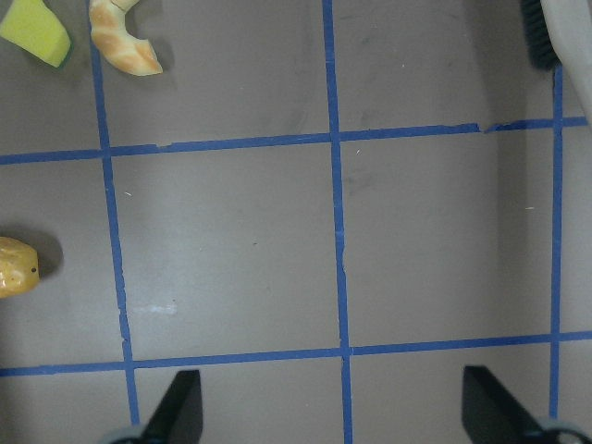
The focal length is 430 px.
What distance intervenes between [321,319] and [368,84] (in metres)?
0.260

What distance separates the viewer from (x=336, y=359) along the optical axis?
19.10 inches

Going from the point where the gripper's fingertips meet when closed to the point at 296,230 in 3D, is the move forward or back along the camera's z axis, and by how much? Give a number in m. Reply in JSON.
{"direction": "forward", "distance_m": 0.307}

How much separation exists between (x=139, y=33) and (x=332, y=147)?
233 millimetres

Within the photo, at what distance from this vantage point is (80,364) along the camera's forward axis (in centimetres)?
48.4

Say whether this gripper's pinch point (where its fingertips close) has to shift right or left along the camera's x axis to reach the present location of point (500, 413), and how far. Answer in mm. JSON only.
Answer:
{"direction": "right", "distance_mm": 45}

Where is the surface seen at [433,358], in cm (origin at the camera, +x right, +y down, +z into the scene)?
(15.0, 15.8, 48.6)

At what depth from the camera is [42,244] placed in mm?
467

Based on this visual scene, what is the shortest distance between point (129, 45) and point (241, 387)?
38.3 cm

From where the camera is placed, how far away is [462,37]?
0.444 metres

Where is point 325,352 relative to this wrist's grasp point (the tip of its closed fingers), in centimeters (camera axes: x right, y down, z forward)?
(1.6, 9.2, 32.5)

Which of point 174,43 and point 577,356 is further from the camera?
point 577,356

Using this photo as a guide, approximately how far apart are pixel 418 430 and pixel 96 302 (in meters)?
0.396

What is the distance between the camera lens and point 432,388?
1.609 feet

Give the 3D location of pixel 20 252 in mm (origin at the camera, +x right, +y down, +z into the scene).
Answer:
(-287, 35, 435)

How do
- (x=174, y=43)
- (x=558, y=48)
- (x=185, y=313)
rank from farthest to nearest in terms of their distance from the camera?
1. (x=185, y=313)
2. (x=174, y=43)
3. (x=558, y=48)

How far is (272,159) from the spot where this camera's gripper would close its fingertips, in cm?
32.5

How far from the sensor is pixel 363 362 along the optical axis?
1.594 ft

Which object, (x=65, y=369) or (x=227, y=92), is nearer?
(x=227, y=92)

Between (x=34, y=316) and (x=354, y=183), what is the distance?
0.386 m

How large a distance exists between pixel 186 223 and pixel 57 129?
0.167m

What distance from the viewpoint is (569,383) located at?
49.1cm

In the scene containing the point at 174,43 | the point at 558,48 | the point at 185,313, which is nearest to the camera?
the point at 558,48

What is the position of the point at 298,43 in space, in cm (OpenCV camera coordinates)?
(-0.3, -18.3, 44.3)

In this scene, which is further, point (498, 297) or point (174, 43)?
point (498, 297)

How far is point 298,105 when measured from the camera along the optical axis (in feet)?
1.479

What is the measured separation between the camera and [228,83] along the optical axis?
448mm
